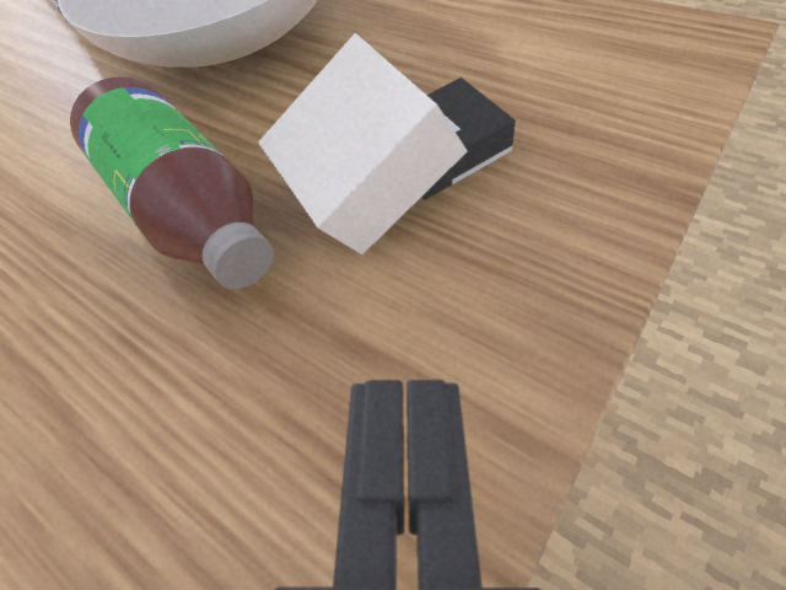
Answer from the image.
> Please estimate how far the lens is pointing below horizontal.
59 deg
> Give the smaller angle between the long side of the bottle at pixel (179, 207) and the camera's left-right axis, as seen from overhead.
49 deg
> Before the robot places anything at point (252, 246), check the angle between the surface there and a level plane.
90 deg
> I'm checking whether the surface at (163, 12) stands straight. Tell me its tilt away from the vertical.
62 deg
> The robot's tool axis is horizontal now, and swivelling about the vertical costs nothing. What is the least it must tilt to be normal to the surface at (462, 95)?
90 deg
